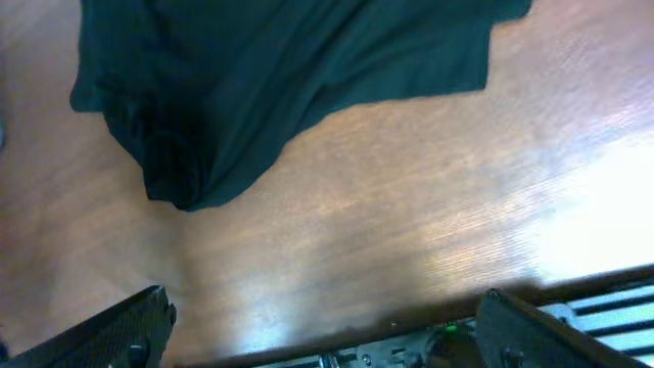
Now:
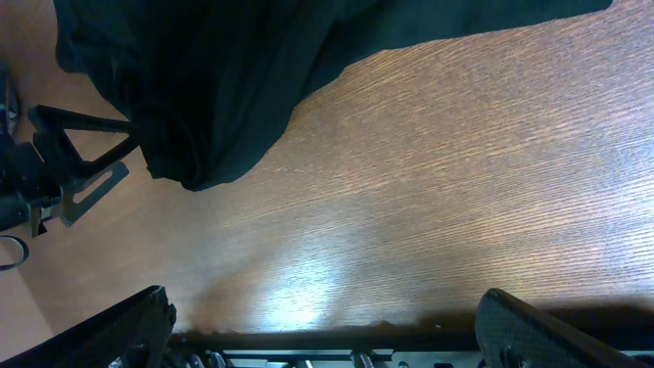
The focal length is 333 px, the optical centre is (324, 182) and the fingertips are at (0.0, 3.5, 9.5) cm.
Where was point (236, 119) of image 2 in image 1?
[236, 151]
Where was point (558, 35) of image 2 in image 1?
[460, 103]
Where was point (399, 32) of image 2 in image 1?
[366, 93]
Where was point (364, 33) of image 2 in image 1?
[341, 93]
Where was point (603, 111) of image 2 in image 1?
[492, 149]
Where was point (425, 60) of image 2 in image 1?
[380, 115]
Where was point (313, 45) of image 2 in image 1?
[305, 98]
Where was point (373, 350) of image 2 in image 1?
[339, 350]
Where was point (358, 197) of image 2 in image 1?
[330, 216]
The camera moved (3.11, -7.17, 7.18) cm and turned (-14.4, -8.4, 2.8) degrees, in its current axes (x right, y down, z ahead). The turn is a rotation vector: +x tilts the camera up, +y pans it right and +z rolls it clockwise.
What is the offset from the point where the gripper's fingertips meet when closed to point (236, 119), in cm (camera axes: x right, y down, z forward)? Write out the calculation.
In image 1: (236, 151)
Lens distortion: small
Corrected for the turn = (236, 151) rotated by (14.4, 8.4, -2.8) degrees = (280, 68)
Parallax in y = 68 - 119 = -51 px
Pixels from centre = 68 - 182 = -114 px
Depth = (focal length * move down - pixels from centre * move ahead) / parallax = (333 * (-7.17) - (-114) * 7.18) / (-51) = (-2387.61 - (-818.52)) / (-51) = -1569.09 / (-51) = 30.8 cm
Right of the camera = (x - centre x) * depth / focal length = (236 - 324) * 30.8 / 333 = -8.1 cm
Down from the camera = (y - centre y) * depth / focal length = (119 - 182) * 30.8 / 333 = -5.8 cm
Offset = (right, down, depth) - fingertips = (-8.1, -5.8, 30.8) - (0.0, 3.5, 9.5) = (-8.1, -9.3, 21.3) cm
Between the fingers? no
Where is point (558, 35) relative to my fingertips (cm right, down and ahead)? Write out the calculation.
In image 1: (460, 103)
Lens distortion: small
Corrected for the turn = (460, 103) rotated by (14.4, 8.4, -2.8) degrees = (533, -14)
Parallax in y = -14 - 35 = -49 px
Pixels from centre = -14 - 182 = -196 px
Depth = (focal length * move down - pixels from centre * move ahead) / parallax = (333 * (-7.17) - (-196) * 7.18) / (-49) = (-2387.61 - (-1407.28)) / (-49) = -980.33 / (-49) = 20.0 cm
Right of the camera: about 14.3 cm
Down from the camera: about -9.0 cm
Offset = (right, down, depth) - fingertips = (14.3, -9.0, 20.0) - (0.0, 3.5, 9.5) = (14.3, -12.5, 10.5) cm
Between the fingers? no
